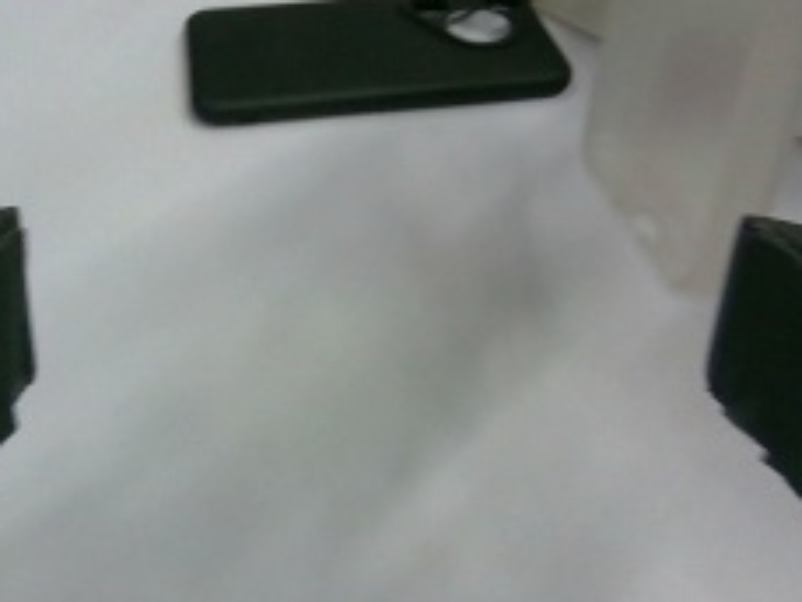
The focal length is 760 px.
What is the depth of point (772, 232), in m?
0.084
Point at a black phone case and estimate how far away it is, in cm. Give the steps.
Location: (348, 54)
Endpoints: (192, 70), (548, 37)
Size in pixels = sqrt((548 - 192)^2 + (70 - 37)^2) = 358 px
Physical size: about 15.8 cm
Distance from the camera = focal length * physical size / size in pixels = 760 * 15.8 / 358 = 33.5 cm
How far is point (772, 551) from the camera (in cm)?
19.8
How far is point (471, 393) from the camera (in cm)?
22.9
